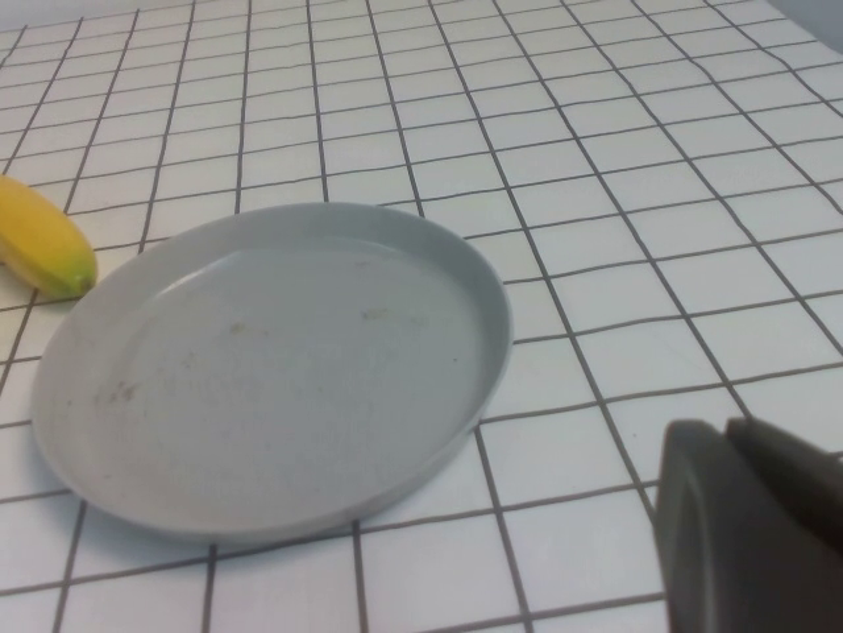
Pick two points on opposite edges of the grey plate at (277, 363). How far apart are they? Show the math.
Real size ≈ 19.0 cm
Edges: (33, 428), (510, 321)
Size in pixels = √((510 − 33)² + (428 − 321)²) = 489 px
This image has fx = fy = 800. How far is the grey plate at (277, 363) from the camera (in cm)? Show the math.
Depth = focal length × real size / size in pixels = 800 × 19.0 / 489 = 31.1 cm
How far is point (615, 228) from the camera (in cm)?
39.8
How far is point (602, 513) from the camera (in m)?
0.274
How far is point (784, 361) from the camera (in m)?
0.320
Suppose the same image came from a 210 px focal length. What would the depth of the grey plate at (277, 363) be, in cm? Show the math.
Depth = focal length × real size / size in pixels = 210 × 19.0 / 489 = 8.2 cm
